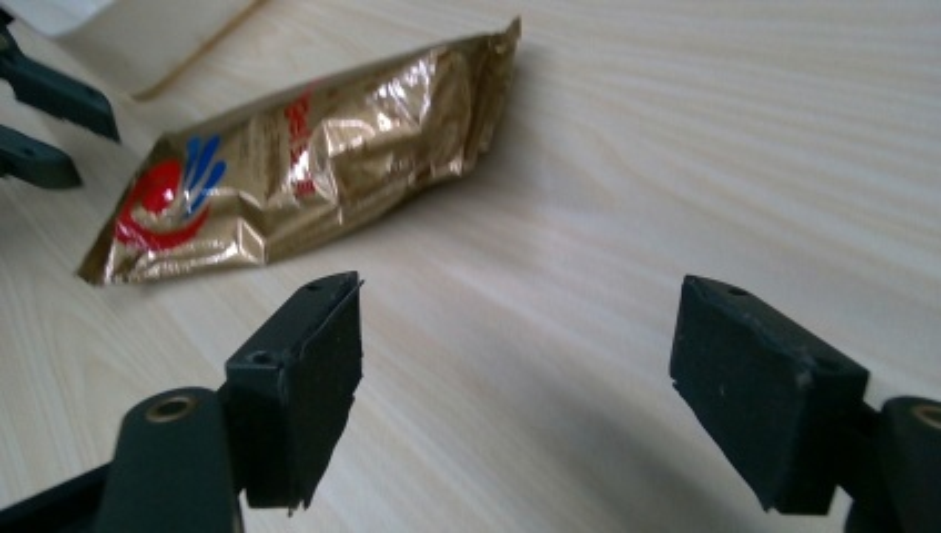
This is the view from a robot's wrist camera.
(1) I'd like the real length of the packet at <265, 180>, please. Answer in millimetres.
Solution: approximately 190 mm
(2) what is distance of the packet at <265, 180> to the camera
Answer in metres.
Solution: approximately 0.195 m
